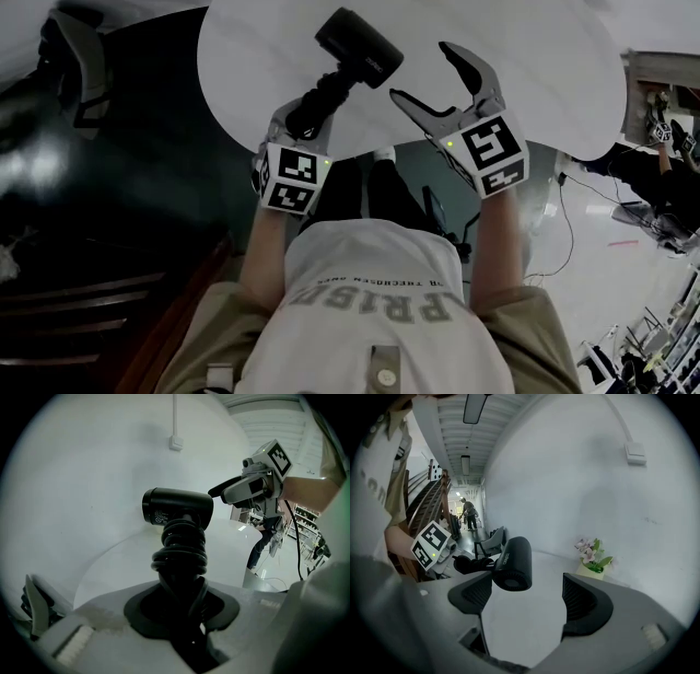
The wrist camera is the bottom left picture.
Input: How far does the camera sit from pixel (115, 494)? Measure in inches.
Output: approximately 14.0 inches
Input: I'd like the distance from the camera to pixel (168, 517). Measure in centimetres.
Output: approximately 12.4 centimetres
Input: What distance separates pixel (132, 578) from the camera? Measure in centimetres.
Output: approximately 22.7 centimetres
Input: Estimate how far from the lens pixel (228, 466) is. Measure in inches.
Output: approximately 28.9 inches
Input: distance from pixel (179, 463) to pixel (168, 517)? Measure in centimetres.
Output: approximately 58.1 centimetres
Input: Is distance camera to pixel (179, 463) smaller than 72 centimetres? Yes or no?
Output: yes
